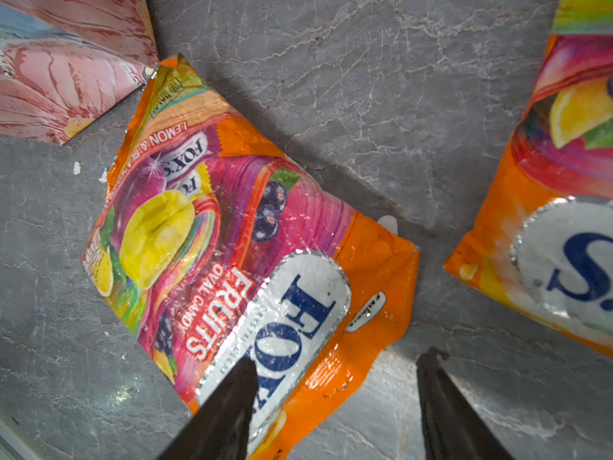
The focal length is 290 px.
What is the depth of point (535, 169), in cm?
9.1
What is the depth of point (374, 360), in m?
0.133
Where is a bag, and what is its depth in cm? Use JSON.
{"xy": [232, 263], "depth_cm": 11.9}
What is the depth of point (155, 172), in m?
0.136
